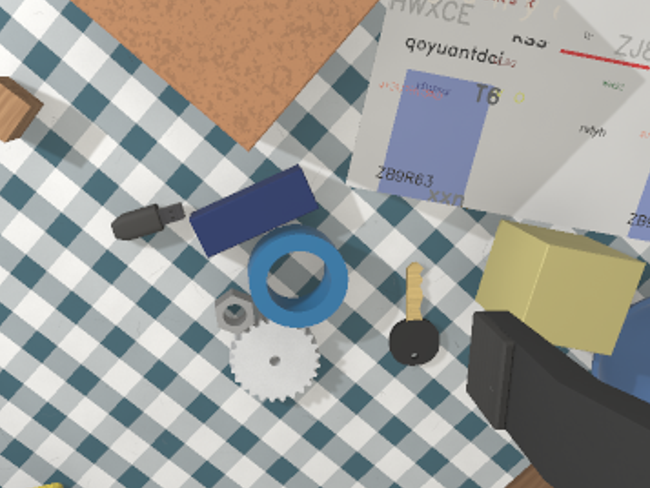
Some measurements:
In camera coordinates, the block at <253, 210> has a depth of 280 millimetres.
The camera's distance to the plug at <146, 221> comes out to 277 millimetres.
The extra depth of the key at <414, 326> over the point at <314, 46> is 115 millimetres.
